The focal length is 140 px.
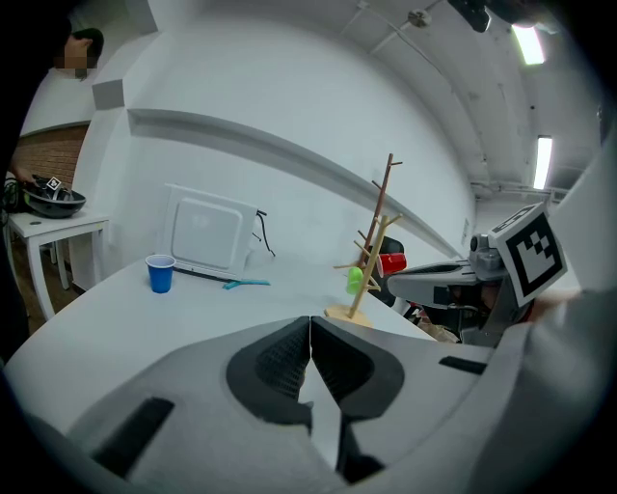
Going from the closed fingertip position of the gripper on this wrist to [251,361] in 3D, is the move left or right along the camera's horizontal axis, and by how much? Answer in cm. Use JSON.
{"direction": "left", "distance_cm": 3.2}

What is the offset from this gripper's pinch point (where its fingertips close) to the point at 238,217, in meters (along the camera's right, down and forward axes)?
(-0.209, -0.128, 0.279)

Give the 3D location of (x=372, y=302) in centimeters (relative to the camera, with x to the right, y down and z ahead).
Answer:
(29.4, 27.2, 61.8)

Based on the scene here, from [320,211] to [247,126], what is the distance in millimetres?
777

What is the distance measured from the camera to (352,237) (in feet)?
4.234

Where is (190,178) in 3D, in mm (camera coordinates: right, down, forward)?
(-780, -427, 758)

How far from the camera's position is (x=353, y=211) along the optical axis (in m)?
1.237

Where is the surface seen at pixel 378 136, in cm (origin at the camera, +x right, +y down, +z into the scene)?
(59.7, -92.5, 102.1)

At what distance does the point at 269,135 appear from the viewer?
78.0 centimetres

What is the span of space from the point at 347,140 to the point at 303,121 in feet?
1.165

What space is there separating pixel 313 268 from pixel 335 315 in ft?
1.668

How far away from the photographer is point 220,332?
0.236 metres

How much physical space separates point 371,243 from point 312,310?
1.199 metres

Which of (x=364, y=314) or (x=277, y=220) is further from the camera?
(x=277, y=220)

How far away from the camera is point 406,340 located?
0.198ft

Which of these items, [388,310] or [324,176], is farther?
[324,176]

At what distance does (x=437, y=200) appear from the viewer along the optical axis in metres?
1.499

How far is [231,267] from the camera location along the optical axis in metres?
0.414

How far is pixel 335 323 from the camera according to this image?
3.81 inches

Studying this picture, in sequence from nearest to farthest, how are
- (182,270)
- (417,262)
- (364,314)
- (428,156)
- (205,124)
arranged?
(182,270) < (364,314) < (205,124) < (428,156) < (417,262)

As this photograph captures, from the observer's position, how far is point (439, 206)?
1.543m

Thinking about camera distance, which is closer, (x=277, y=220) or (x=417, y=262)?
(x=277, y=220)

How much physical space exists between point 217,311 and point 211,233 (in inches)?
8.45

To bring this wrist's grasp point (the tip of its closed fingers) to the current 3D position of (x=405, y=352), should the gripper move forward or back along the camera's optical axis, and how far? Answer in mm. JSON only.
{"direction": "back", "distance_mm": 60}

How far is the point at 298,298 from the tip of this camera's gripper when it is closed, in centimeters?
39.7

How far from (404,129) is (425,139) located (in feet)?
1.481

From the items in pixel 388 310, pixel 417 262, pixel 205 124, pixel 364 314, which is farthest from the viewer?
pixel 417 262
